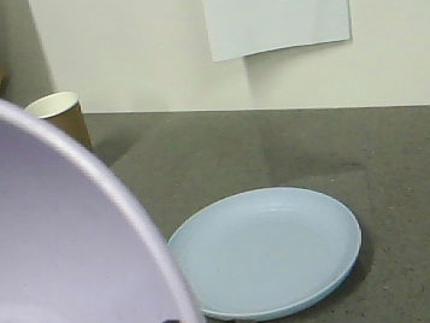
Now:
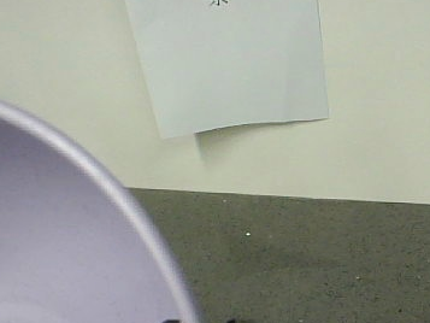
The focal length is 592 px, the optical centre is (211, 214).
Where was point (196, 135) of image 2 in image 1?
[244, 58]
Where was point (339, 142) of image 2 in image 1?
[357, 58]
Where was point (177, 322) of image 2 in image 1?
on the gripper
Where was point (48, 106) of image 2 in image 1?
[114, 43]
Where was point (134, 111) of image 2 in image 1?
[189, 42]
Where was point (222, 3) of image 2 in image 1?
out of view
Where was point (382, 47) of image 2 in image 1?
out of view
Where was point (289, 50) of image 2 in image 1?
out of view
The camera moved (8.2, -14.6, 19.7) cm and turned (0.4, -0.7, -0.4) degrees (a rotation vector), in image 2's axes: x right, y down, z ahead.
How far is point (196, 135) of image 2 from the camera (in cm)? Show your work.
Match in image 1: (244, 58)
Lens distortion: small
Corrected for the turn = (244, 58) rotated by (-0.4, 0.7, 0.4) degrees = (252, 63)
Shift in y = 63 - 135 = -72 px
Pixels from centre = 63 - 214 = -151 px
Depth = (focal length * move down - pixels from centre * move ahead) / shift = (592 * (-14.6) - (-151) * 19.7) / (-72) = (-8643.2 - (-2974.7)) / (-72) = -5668.5 / (-72) = 78.7 cm
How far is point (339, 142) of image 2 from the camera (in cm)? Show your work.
Match in image 1: (357, 58)
Lens distortion: small
Corrected for the turn = (357, 58) rotated by (-0.4, 0.7, 0.4) degrees = (365, 63)
Shift in y = 63 - 142 = -79 px
Pixels from centre = 63 - 214 = -151 px
Depth = (focal length * move down - pixels from centre * move ahead) / shift = (592 * (-14.6) - (-151) * 19.7) / (-79) = (-8643.2 - (-2974.7)) / (-79) = -5668.5 / (-79) = 71.8 cm
